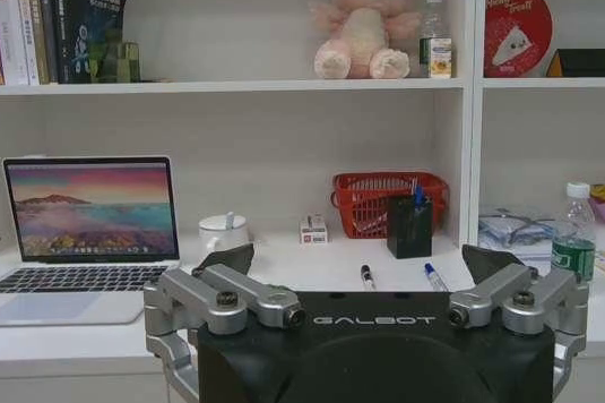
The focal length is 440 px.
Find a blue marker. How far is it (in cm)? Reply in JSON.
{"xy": [431, 273], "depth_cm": 78.8}
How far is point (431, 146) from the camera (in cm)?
112.9
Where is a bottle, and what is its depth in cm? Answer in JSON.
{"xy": [437, 46], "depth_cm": 89.4}
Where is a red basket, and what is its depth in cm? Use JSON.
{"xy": [361, 194], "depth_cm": 95.6}
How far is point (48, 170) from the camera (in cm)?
79.5
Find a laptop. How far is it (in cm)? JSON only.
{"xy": [95, 222], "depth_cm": 81.9}
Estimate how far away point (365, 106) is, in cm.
110.9
